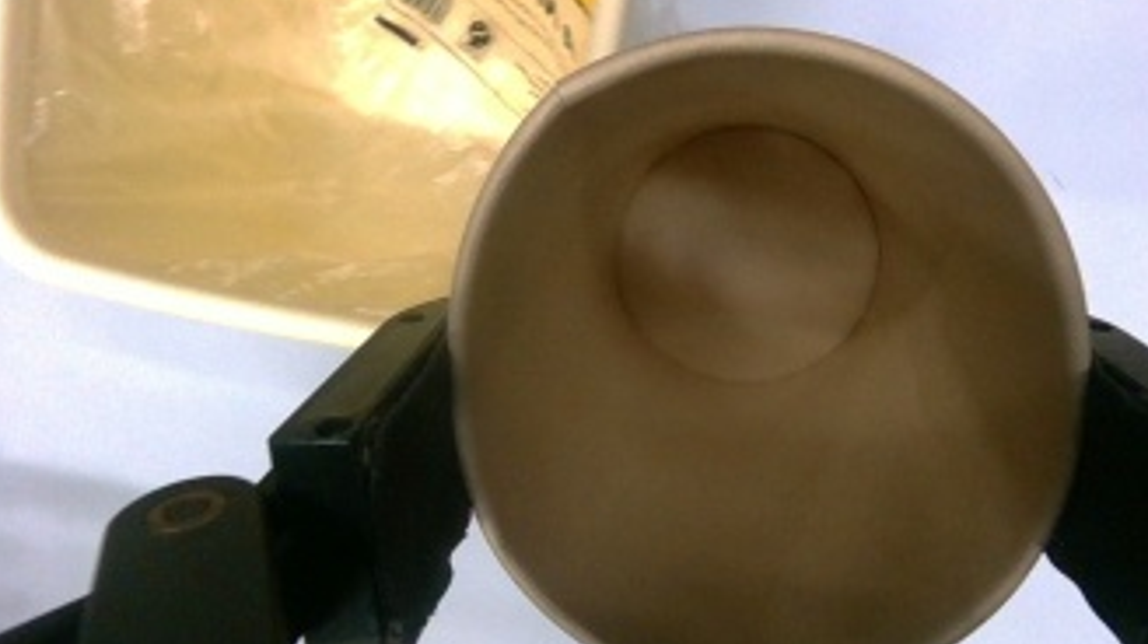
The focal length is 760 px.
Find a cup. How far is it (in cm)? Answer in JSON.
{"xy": [764, 365], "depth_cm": 15.4}
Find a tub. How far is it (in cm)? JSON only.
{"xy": [271, 85], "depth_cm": 29.0}
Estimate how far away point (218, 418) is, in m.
0.344
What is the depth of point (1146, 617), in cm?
7.2
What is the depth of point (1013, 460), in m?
0.087
